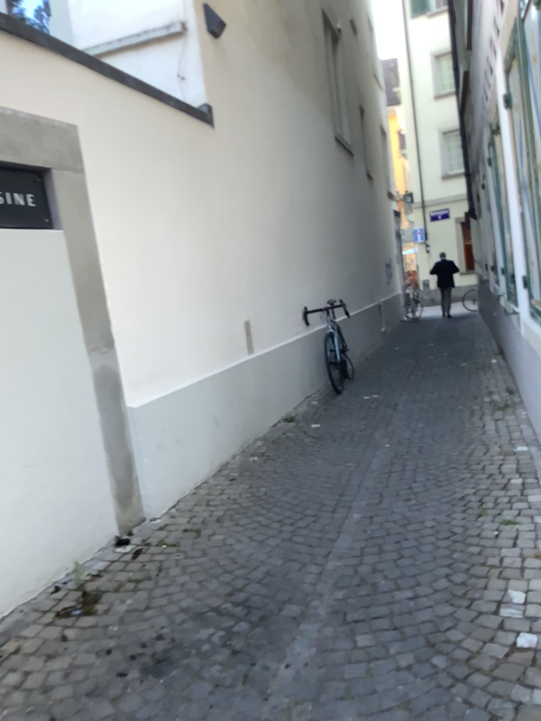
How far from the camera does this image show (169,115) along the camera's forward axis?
4.04 meters

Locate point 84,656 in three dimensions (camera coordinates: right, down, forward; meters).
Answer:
(-0.65, 1.07, 2.10)

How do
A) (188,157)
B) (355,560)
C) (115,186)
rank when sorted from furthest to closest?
1. (188,157)
2. (115,186)
3. (355,560)

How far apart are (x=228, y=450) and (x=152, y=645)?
91.0 inches

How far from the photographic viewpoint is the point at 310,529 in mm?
3025

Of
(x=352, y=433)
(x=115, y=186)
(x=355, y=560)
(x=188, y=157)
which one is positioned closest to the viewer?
(x=355, y=560)

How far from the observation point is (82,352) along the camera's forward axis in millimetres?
2973

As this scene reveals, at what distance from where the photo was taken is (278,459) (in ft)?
14.0

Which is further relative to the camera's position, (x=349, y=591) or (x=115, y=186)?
(x=115, y=186)

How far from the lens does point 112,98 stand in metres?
3.38

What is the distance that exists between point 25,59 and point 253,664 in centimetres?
275

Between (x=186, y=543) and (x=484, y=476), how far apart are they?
1692mm

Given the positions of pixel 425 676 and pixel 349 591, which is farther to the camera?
pixel 349 591

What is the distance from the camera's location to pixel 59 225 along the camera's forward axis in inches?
114

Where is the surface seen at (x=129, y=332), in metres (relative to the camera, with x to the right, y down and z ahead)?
(-0.79, -0.11, 3.35)

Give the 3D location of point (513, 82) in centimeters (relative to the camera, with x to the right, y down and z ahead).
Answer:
(128, -142, 312)

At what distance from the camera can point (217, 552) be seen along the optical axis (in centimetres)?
284

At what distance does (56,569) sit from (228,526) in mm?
870

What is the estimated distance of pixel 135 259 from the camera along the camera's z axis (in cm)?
347

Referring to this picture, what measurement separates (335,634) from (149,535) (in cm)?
131

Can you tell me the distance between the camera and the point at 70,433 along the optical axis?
2861 mm

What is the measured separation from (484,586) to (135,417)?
76.8 inches
